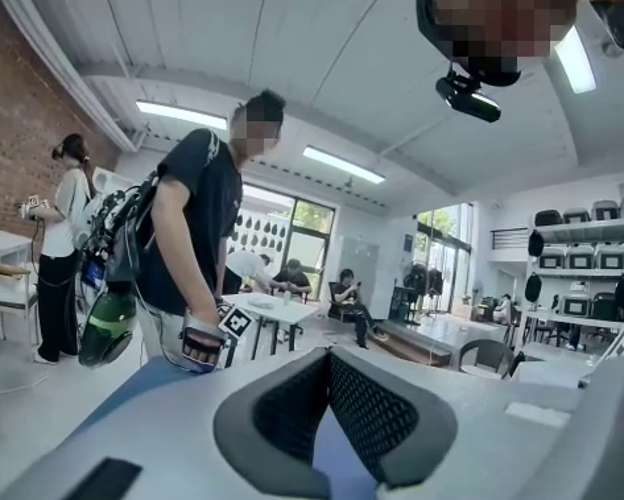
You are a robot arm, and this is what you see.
Question: How much is the distance from the surface at x=249, y=248 to the surface at x=396, y=93 in meters?
Answer: 3.67 metres.

Question: Kindly provide the distance between the surface at x=413, y=280 and the surface at x=329, y=177. Answer in meters.
Answer: 3.43 metres.

Question: The surface at x=508, y=170 or the surface at x=413, y=280: which one is nearer the camera?
Answer: The surface at x=508, y=170.

